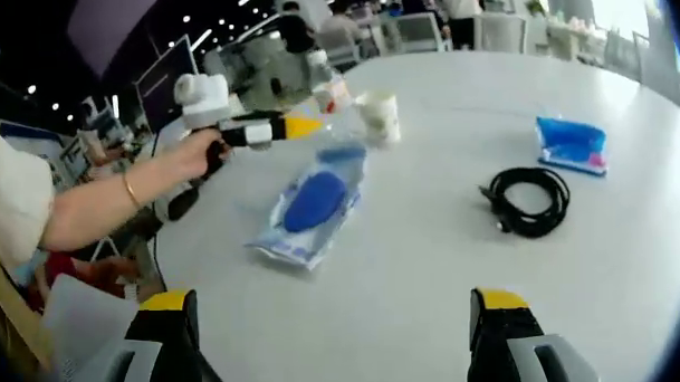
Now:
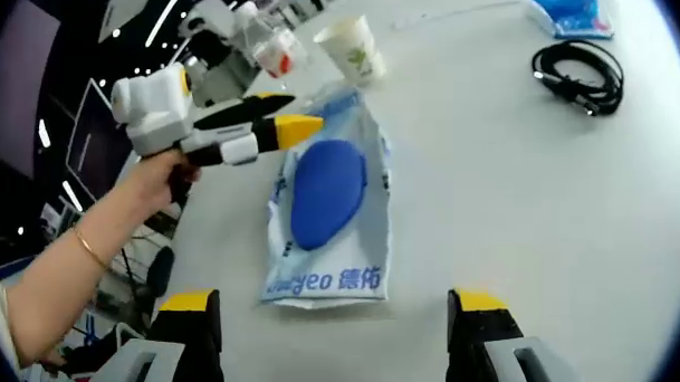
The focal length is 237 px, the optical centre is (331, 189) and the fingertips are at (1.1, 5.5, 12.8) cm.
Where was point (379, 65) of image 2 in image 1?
[395, 133]
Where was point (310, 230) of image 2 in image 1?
[294, 220]
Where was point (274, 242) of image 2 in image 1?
[271, 218]
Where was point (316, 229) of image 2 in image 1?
[297, 221]
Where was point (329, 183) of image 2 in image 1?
[317, 199]
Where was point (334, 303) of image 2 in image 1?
[285, 260]
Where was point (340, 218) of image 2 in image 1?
[312, 221]
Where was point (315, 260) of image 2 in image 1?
[288, 237]
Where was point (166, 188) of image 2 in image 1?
[204, 158]
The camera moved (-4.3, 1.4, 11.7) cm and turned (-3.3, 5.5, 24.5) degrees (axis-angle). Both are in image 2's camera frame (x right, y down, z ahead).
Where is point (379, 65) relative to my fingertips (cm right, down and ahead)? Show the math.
In image 1: (395, 133)
Lens distortion: too large to triangulate
Depth ≈ 25.8 cm
Right of the camera ≈ 5.8 cm
Down from the camera ≈ -15.3 cm
From the fingertips = (right, down, depth) - fingertips = (5.8, -15.3, 25.8) - (1.1, 5.5, 12.8) = (4.7, -20.8, 13.0) cm
Between the fingers? no
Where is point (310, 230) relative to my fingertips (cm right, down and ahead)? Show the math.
In image 1: (294, 220)
Lens distortion: small
With the camera's turn undone = (294, 220) rotated by (3.3, -5.5, -24.5) degrees = (285, 224)
Shift in x = 285 - 310 = -25 px
Pixels from centre = 285 - 331 = -46 px
Depth = (focal length · move right - pixels from centre · move ahead) / shift = (237 · (-4.3) - (-46) · 11.7) / (-25) = (-1019.1 - (-538.2)) / (-25) = -480.9 / (-25) = 19.2 cm
Right of the camera = (x - centre x) · depth / focal length = (310 - 331) · 19.2 / 237 = -1.7 cm
Down from the camera = (y - centre y) · depth / focal length = (230 - 189) · 19.2 / 237 = 3.3 cm
From the fingertips = (right, down, depth) - fingertips = (-1.7, 3.3, 19.2) - (1.1, 5.5, 12.8) = (-2.8, -2.2, 6.4) cm
Between the fingers? no
